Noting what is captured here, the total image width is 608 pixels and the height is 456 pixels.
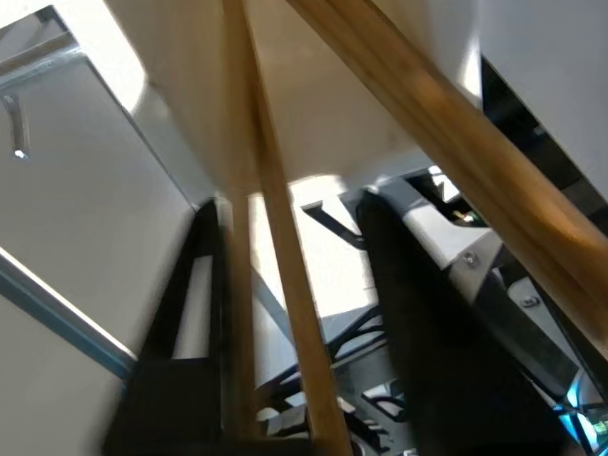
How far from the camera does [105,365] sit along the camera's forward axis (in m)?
0.447

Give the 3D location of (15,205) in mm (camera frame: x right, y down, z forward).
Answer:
(-264, -20, 397)

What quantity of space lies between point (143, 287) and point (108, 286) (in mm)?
76

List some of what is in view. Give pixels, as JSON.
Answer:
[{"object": "light wooden chopsticks", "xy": [288, 269]}]

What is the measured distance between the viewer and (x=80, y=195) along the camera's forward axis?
498 millimetres

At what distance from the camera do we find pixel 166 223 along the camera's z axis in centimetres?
69.8

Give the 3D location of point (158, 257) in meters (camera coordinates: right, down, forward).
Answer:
(-0.206, 0.042, 0.634)

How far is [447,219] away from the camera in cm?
60.6

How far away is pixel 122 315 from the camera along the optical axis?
50.1 cm

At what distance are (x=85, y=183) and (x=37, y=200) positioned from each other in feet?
0.305

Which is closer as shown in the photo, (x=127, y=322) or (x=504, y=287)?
(x=504, y=287)

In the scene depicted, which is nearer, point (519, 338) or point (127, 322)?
point (519, 338)

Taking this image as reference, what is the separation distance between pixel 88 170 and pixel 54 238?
12.9cm

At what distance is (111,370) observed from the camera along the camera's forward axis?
1.482 feet

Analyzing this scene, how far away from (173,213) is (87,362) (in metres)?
0.352

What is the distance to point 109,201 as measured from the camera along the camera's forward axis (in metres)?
0.556

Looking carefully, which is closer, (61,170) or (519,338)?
(519,338)

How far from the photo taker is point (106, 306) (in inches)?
18.77
